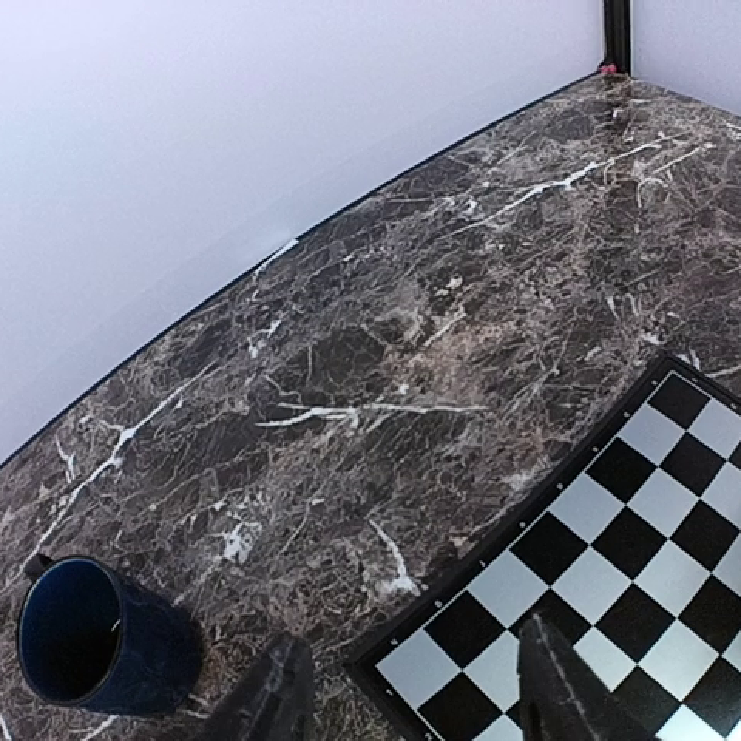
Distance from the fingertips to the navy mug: 12 inches.
